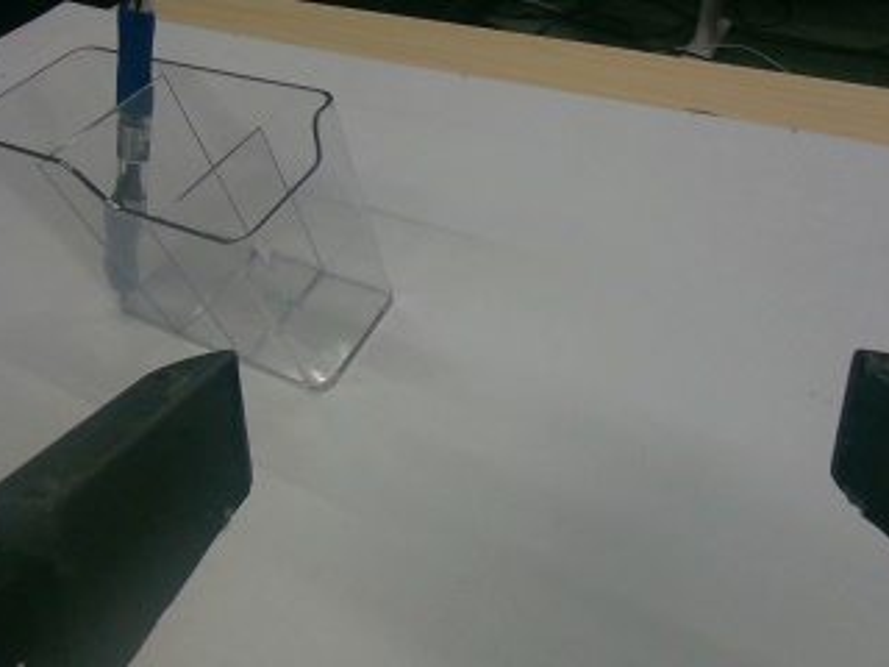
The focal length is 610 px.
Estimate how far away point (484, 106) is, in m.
0.363
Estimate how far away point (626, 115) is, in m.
0.342
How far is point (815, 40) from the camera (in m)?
1.548
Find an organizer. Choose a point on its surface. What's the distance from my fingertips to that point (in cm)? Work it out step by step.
Where the fingertips would meet: at (529, 367), depth ≈ 11.2 cm
Organizer: at (240, 262), depth ≈ 18.7 cm
Forward = object depth − fingertip depth = 18.7 − 11.2 = 7.5 cm
Right of the fingertips ≈ -8.4 cm
Down from the fingertips ≈ -2.8 cm
Distance = √(forward² + right² + down²) = √(7.5² + (-8.4)² + (-2.8)²) = 11.6 cm
